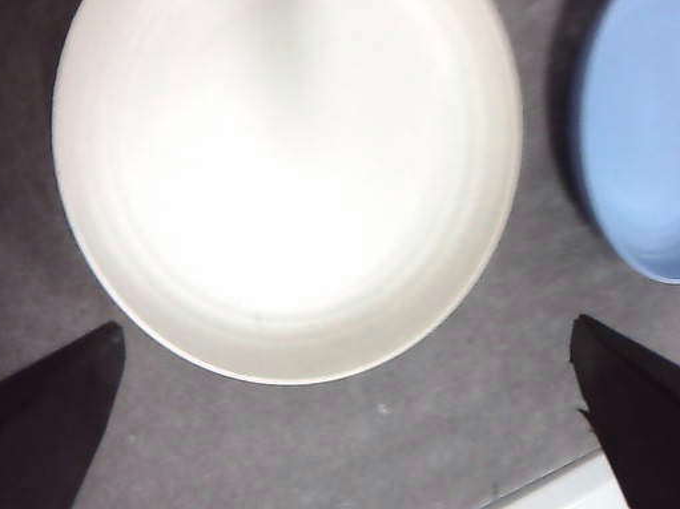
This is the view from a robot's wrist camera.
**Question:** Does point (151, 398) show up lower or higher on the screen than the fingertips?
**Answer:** lower

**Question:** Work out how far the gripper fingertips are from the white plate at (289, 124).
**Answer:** 6.0 inches

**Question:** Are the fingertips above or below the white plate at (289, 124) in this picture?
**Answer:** below

